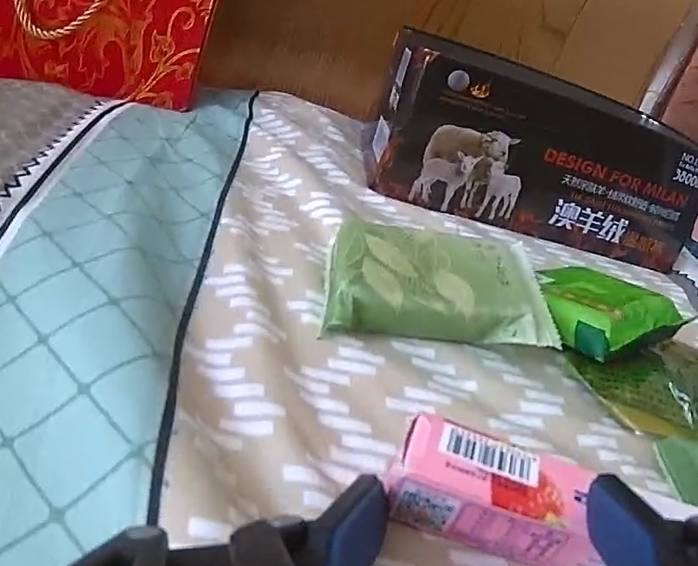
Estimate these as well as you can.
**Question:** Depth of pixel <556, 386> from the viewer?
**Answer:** 9.2 inches.

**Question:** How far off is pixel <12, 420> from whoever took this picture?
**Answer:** 6.0 inches.

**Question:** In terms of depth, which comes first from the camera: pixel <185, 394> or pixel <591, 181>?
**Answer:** Pixel <185, 394>.

